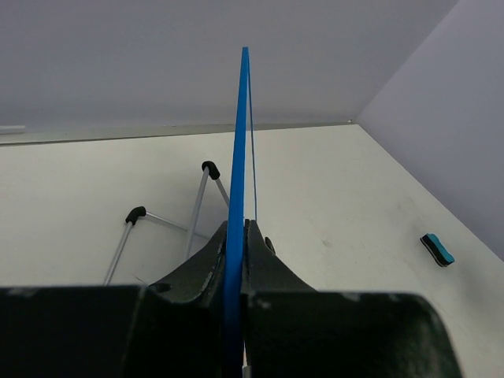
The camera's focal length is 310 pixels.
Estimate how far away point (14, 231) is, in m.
0.267
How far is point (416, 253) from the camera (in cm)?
61.9
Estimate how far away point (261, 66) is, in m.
0.541
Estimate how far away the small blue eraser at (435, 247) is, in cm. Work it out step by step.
True span ≈ 7.3 cm
Endpoints: (425, 234), (448, 264)
Span in the image = sqrt((448 - 425)^2 + (264 - 234)^2) = 38 px
Distance from the camera = focal length * true span / span in the image = 310 * 7.3 / 38 = 59.6 cm
